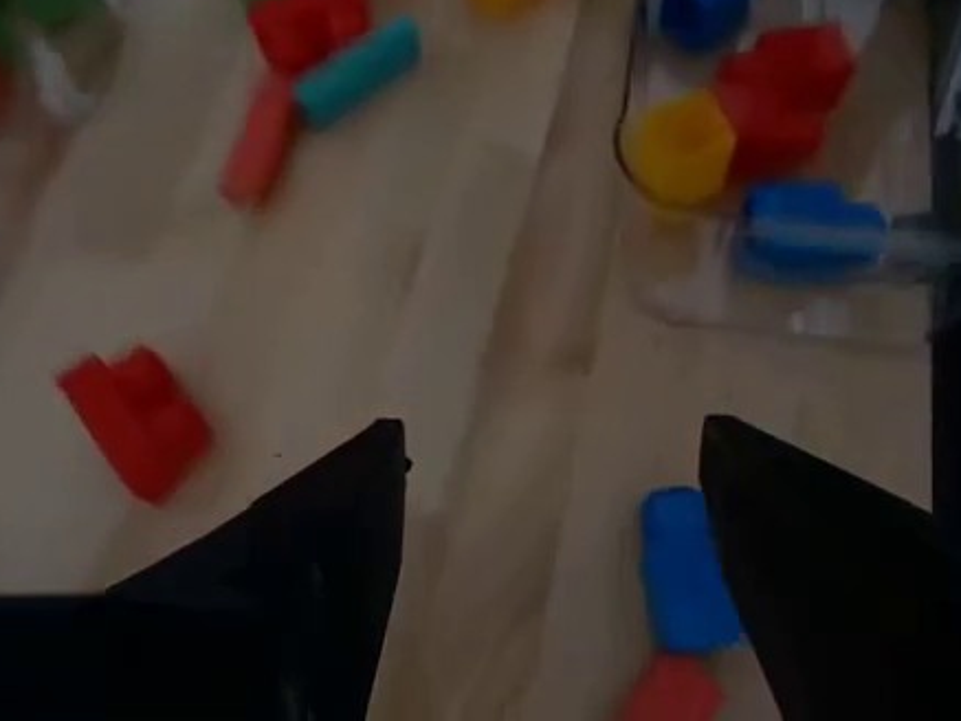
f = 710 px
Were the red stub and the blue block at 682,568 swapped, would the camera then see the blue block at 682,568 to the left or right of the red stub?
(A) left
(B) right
A
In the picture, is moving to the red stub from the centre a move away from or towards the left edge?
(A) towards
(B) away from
A
